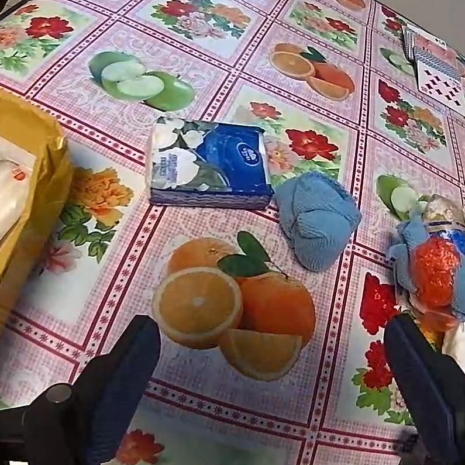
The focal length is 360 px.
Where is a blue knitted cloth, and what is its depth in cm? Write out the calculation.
Location: (319, 216)
Opposite edges: (297, 177), (339, 256)
Size in the image = sqrt((339 - 297)^2 + (256 - 177)^2) = 89 px
Real size ≈ 4.9 cm
Depth = focal length * real size / size in the image = 360 * 4.9 / 89 = 19.8 cm
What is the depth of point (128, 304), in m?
0.172
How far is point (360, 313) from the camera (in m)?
0.217
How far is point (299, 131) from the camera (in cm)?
27.9
